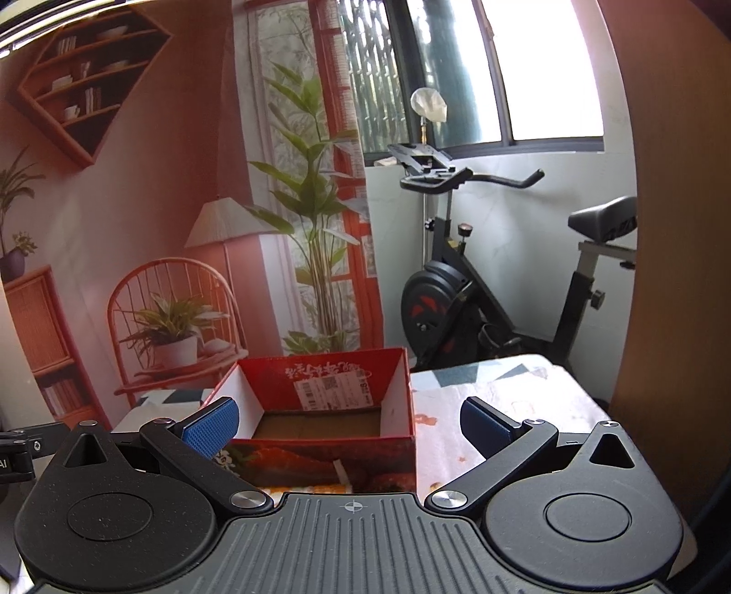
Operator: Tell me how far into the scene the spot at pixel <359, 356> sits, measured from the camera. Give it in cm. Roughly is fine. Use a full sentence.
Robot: Seen from the camera, the spot at pixel <359, 356> lies at a depth of 57 centimetres.
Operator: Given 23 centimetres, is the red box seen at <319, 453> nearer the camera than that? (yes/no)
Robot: no
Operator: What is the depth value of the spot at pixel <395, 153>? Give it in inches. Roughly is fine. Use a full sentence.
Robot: The estimated depth of the spot at pixel <395, 153> from the camera is 45 inches.
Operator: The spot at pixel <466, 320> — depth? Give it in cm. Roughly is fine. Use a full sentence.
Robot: The range from the camera to the spot at pixel <466, 320> is 121 centimetres.
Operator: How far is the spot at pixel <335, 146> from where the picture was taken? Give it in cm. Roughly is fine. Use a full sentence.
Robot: The spot at pixel <335, 146> has a depth from the camera of 101 centimetres.
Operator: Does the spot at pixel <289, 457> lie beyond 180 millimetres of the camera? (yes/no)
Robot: yes
